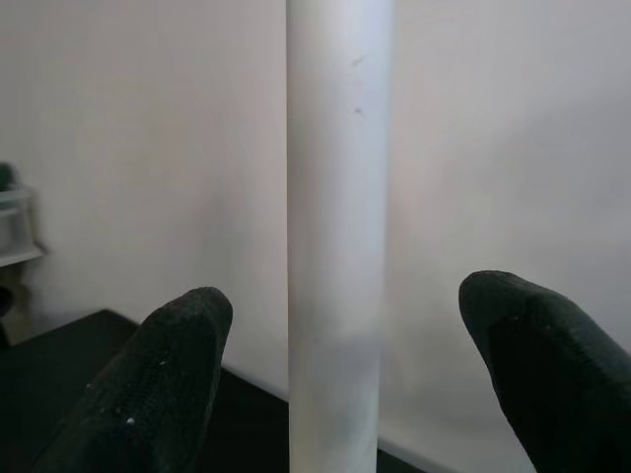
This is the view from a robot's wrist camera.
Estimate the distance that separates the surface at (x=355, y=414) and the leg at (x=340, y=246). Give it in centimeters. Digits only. 4.3
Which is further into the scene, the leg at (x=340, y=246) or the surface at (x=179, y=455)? leg at (x=340, y=246)
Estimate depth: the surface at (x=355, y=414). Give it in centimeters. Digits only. 10.0
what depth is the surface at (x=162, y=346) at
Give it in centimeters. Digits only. 6.9
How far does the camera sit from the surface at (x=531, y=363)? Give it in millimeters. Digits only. 72
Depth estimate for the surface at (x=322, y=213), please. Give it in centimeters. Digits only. 9.4
